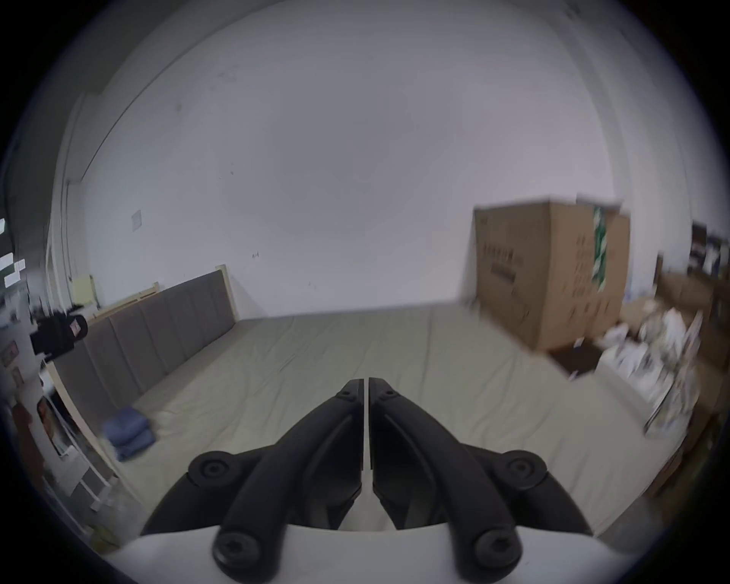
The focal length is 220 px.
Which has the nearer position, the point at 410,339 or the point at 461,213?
the point at 410,339

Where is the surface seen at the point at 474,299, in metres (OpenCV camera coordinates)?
(0.623, 0.040, 1.126)

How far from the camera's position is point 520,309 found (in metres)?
0.669

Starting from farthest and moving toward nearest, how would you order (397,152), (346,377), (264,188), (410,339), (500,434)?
(264,188)
(397,152)
(410,339)
(346,377)
(500,434)

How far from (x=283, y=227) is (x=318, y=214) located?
8.32 inches

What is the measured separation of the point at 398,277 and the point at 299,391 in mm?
774

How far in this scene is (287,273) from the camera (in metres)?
1.189

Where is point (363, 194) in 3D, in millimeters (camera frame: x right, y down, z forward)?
(-8, -501, 1036)

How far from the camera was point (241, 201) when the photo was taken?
1077mm

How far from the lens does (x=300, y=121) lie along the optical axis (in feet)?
3.032

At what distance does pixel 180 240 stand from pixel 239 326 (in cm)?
82.9

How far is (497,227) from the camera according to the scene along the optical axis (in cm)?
79.0

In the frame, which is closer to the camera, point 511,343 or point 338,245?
point 511,343

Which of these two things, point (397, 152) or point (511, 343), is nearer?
point (511, 343)

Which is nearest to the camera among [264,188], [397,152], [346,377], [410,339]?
[346,377]

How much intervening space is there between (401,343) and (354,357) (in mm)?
190

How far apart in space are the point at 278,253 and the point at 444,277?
3.083 feet

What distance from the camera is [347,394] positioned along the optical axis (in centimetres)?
9.0

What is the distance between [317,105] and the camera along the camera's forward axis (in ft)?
2.915

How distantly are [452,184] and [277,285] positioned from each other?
1.130 m

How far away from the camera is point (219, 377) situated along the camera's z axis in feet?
2.176

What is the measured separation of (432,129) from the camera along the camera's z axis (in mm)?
892

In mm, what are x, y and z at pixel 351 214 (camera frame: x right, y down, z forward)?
(-67, -404, 1071)
